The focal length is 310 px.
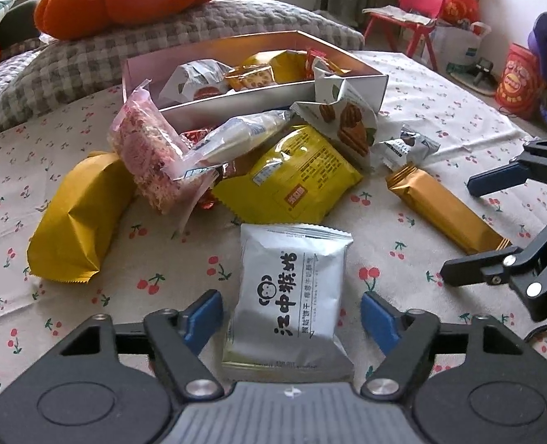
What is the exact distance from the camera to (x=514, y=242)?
0.608ft

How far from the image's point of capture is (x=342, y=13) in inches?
69.59

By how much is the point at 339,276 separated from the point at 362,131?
130mm

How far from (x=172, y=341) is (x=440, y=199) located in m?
0.193

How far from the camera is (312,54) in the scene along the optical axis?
11.09 inches

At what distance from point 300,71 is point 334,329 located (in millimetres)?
275

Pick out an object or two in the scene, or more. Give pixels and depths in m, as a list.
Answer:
- pink crisp bar (147, 152): 0.172 m
- mustard pouch (77, 218): 0.158 m
- yellow packet (294, 176): 0.183 m
- silver snack packet (291, 297): 0.144 m
- gold bar (444, 208): 0.190 m
- pink open box (368, 90): 0.279 m

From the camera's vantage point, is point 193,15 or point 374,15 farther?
point 374,15

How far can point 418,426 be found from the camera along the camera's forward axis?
4.4 centimetres

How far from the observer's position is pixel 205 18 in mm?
390

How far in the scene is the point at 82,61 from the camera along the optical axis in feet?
1.066

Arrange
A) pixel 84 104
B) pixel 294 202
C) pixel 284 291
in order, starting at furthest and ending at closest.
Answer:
1. pixel 84 104
2. pixel 294 202
3. pixel 284 291

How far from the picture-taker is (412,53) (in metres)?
1.244

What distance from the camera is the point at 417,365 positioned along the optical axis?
6.5 cm

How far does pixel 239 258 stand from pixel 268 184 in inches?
1.87

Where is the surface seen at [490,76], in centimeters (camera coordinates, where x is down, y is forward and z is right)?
(-81.6, 123.4, 117.9)

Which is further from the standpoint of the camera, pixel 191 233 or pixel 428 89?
pixel 428 89

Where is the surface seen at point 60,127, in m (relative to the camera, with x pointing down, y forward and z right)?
(-0.119, 0.305, -0.270)
